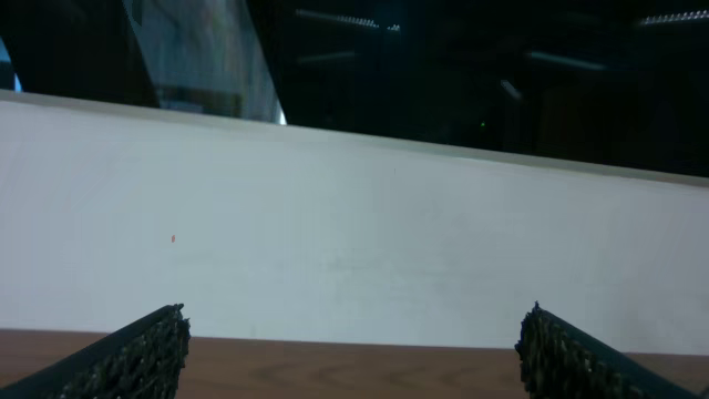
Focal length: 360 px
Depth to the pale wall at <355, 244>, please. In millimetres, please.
645 millimetres.

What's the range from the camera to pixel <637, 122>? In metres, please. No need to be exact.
0.75 metres.

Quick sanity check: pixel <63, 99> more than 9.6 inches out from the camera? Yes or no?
Yes.

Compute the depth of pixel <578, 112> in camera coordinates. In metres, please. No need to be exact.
0.72 metres.

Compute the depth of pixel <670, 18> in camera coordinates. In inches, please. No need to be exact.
29 inches.

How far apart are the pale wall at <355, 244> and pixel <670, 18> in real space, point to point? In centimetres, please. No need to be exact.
79 centimetres.

